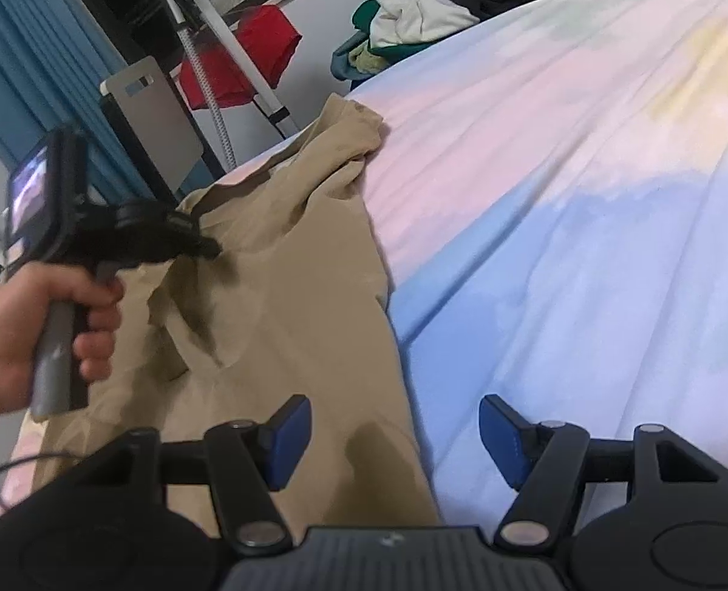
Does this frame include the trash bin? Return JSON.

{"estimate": false}

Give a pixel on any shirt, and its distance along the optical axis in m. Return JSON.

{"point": [290, 309], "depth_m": 0.295}

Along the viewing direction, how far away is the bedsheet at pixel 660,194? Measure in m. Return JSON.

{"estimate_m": 0.215}

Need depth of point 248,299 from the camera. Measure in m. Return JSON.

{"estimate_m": 0.330}

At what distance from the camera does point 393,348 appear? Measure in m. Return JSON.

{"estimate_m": 0.232}

